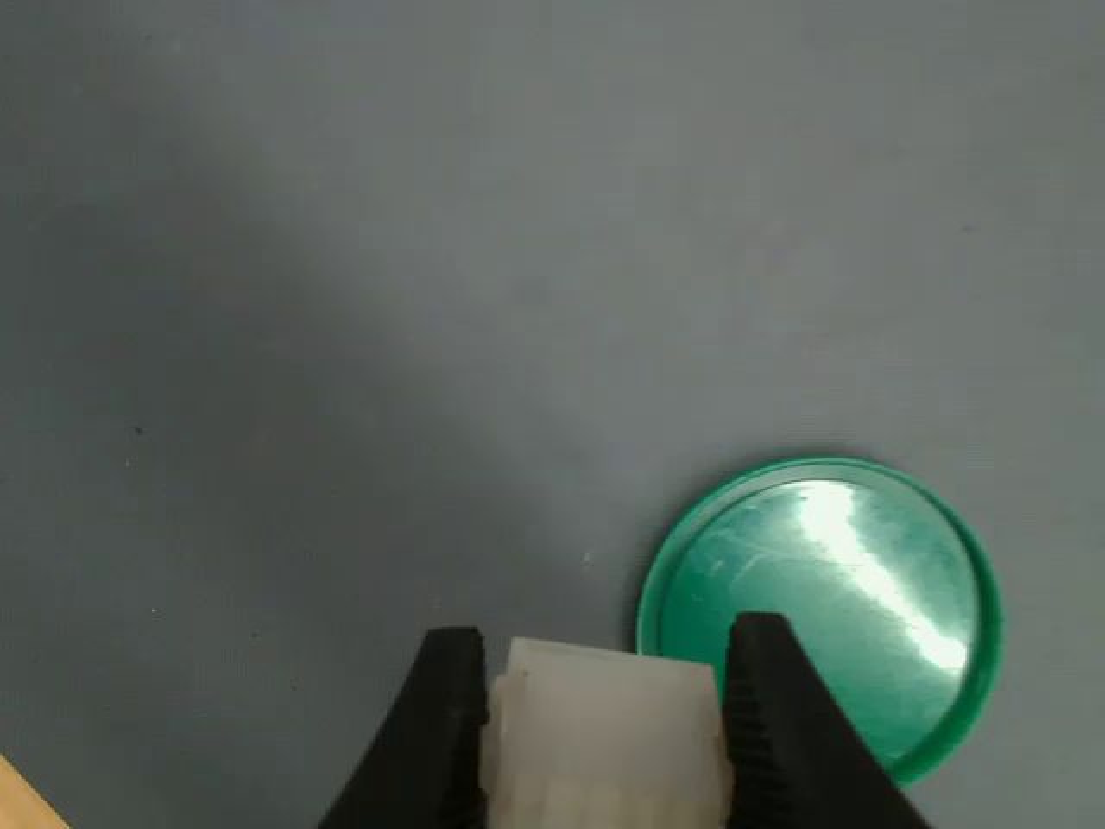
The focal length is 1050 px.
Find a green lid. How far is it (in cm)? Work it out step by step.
Location: (838, 544)
Endpoints: (683, 518), (993, 675)
Apparent span = sqrt((993 - 683)^2 + (675 - 518)^2) = 347 px
Actual span ≈ 8.5 cm
Depth = focal length * actual span / apparent span = 1050 * 8.5 / 347 = 25.7 cm
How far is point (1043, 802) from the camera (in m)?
0.26
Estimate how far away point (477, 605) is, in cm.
26.3
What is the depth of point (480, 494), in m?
0.26
